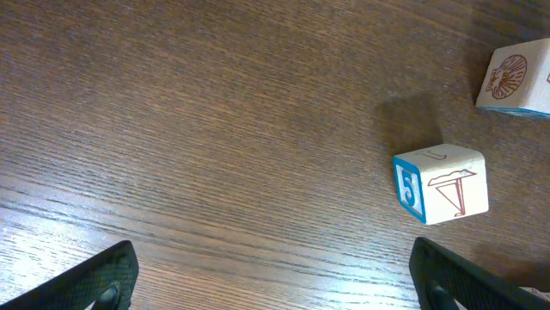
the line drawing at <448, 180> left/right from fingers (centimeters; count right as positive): +8.1
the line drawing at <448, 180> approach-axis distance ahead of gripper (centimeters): 4.0
